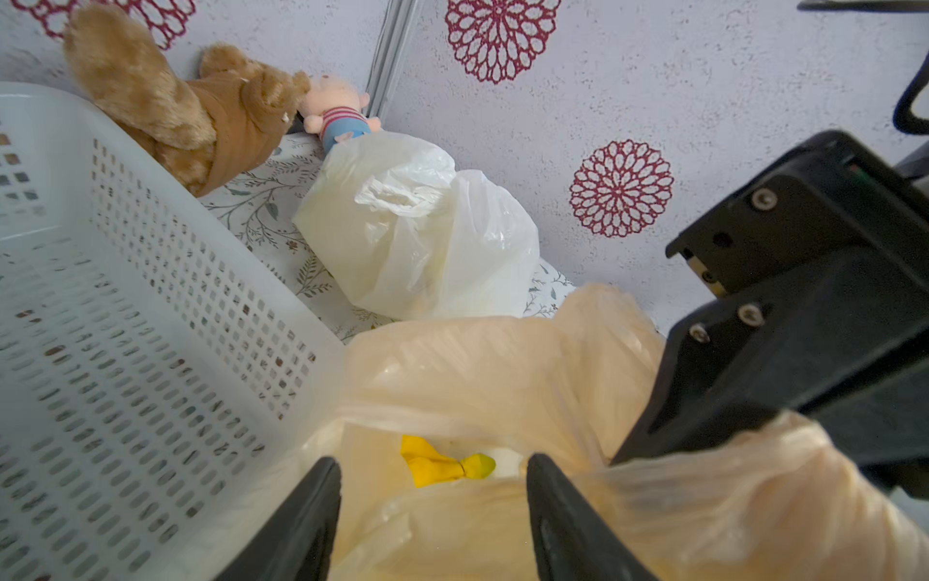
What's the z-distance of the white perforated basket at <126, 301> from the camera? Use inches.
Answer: approximately 10.8 inches
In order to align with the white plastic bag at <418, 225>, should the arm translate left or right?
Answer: left
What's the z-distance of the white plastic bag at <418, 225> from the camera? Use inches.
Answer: approximately 13.1 inches
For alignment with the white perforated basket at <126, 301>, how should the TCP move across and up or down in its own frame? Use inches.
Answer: left: 10.5 inches, then down: 1.8 inches
